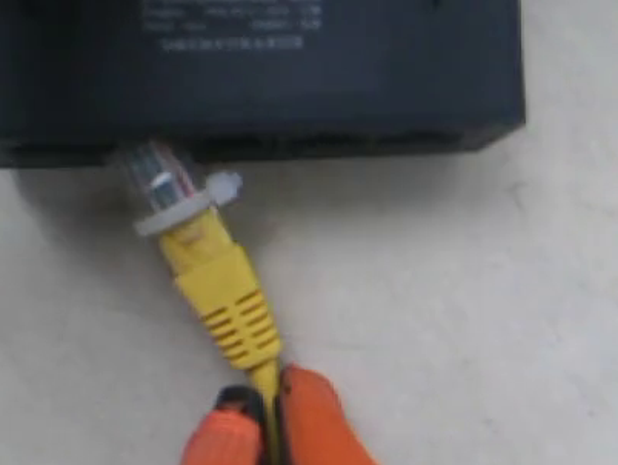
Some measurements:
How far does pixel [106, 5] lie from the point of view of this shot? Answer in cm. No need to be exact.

The depth is 10cm.

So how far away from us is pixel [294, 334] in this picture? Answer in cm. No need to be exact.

Approximately 13cm.

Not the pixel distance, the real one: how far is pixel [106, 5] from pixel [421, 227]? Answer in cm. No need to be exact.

That's roughly 6cm.

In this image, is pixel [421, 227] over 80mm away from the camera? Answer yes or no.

Yes

